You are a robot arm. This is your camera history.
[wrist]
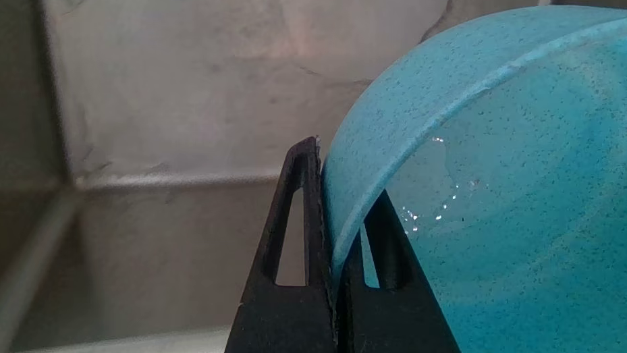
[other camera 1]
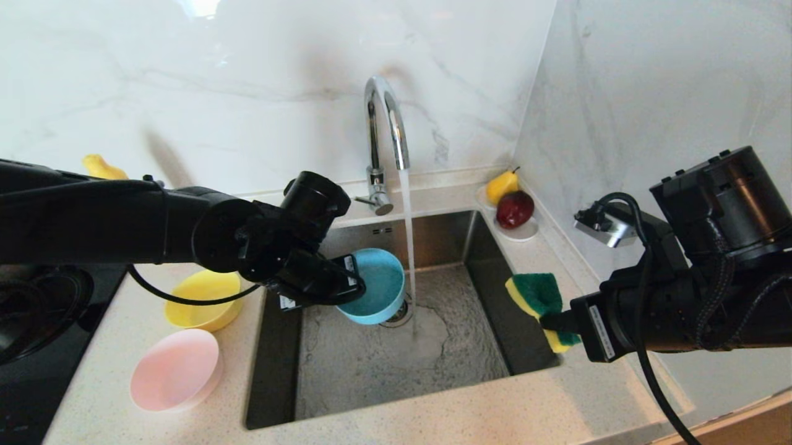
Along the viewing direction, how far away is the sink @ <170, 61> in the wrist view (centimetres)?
39.0
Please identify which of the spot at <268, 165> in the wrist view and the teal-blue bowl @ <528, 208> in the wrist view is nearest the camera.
teal-blue bowl @ <528, 208> in the wrist view
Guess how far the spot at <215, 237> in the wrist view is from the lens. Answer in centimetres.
35.6
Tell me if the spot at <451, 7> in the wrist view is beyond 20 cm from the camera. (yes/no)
Yes.
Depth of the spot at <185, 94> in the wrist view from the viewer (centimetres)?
40.5
